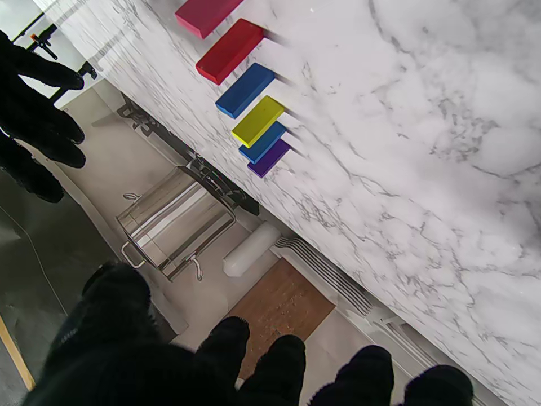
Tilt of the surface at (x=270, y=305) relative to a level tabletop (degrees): 85 deg
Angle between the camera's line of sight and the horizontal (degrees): 10 deg
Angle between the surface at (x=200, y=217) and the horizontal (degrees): 84 deg
